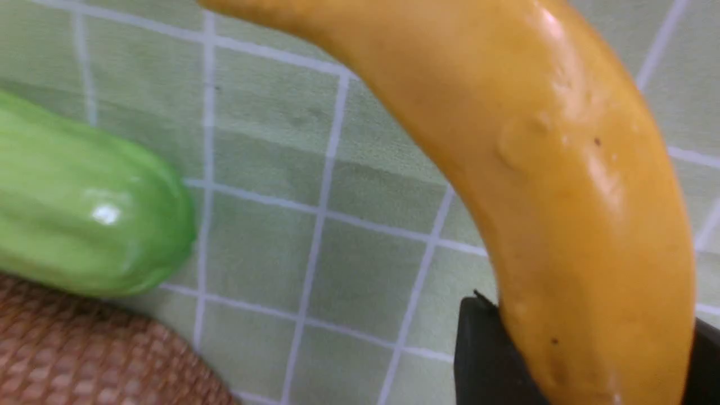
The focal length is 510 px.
the surface at x=436, y=220 / the surface at x=327, y=187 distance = 4 cm
the surface at x=586, y=343 camera distance = 8 cm
the surface at x=190, y=191 to the surface at x=298, y=77 straight line = 6 cm
